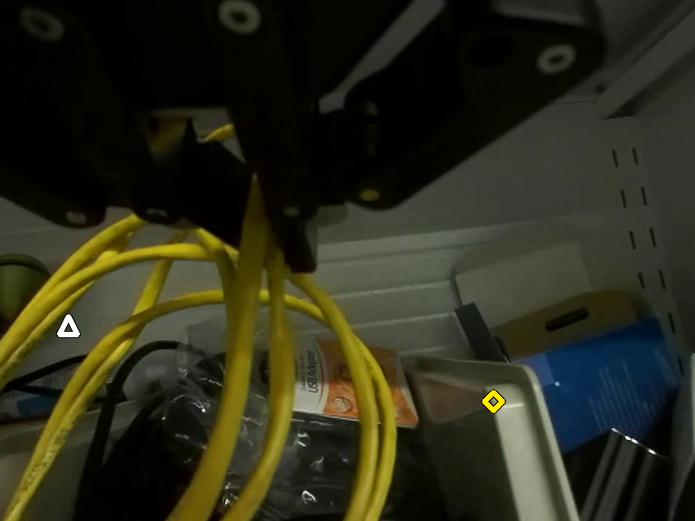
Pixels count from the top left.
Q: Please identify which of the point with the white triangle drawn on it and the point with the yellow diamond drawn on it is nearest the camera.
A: The point with the yellow diamond drawn on it.
